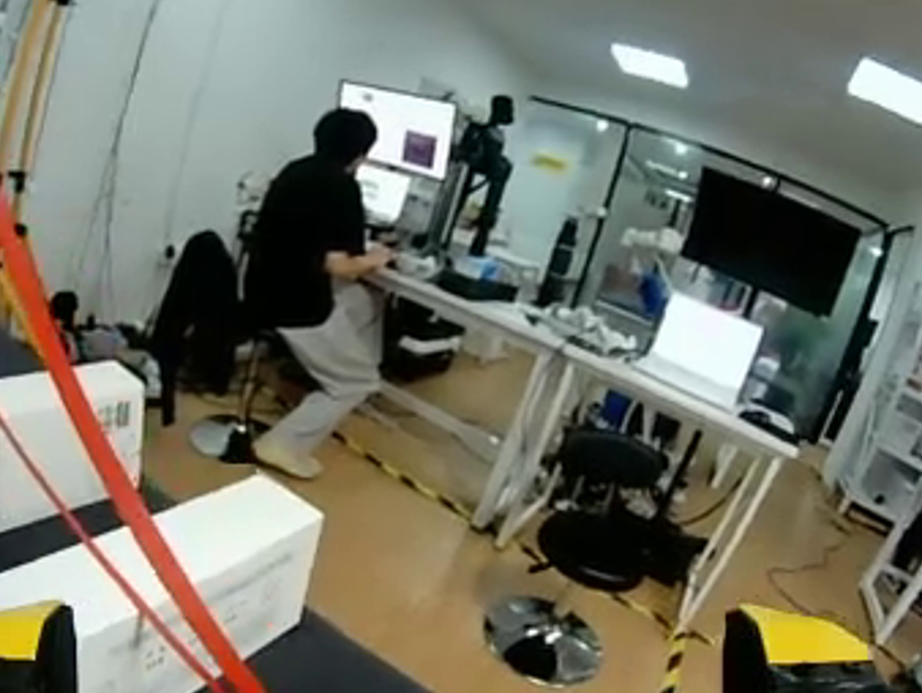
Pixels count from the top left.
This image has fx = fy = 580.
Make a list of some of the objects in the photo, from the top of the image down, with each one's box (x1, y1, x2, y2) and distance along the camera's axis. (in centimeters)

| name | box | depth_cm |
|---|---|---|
| computer monitor | [338, 82, 458, 180] | 236.0 |
| computer monitor | [357, 164, 412, 226] | 253.0 |
| black television screen | [682, 169, 862, 316] | 169.4 |
| white desk | [366, 270, 562, 529] | 187.1 |
| white laptop | [638, 295, 764, 409] | 178.2 |
| black stool | [188, 330, 273, 464] | 209.9 |
| black stool | [483, 428, 666, 688] | 144.3 |

